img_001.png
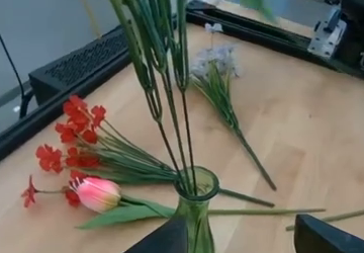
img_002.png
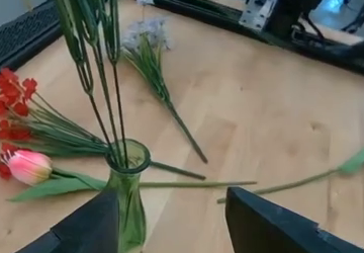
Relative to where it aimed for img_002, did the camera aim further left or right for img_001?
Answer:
Left
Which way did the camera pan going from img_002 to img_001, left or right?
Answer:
Left
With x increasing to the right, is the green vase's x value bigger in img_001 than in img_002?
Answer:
Yes
